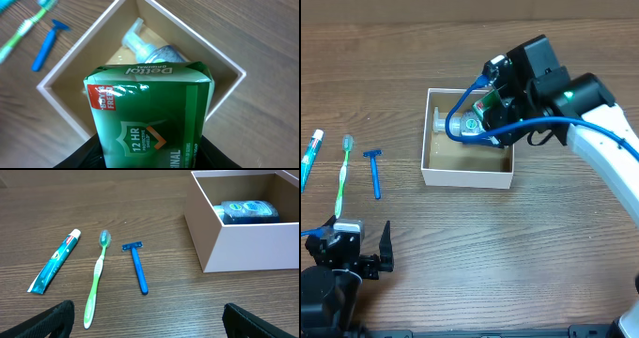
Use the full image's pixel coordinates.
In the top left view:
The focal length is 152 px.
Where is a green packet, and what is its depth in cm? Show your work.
Location: (149, 121)
Edges: (92, 114), (206, 114)
Size in pixels = 206 - 92 = 114 px
Real size ≈ 4.8 cm
Depth = focal length * real size / size in pixels = 152 * 4.8 / 114 = 6.4 cm
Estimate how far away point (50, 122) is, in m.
0.30
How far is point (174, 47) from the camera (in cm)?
26.9
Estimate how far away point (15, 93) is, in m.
0.32
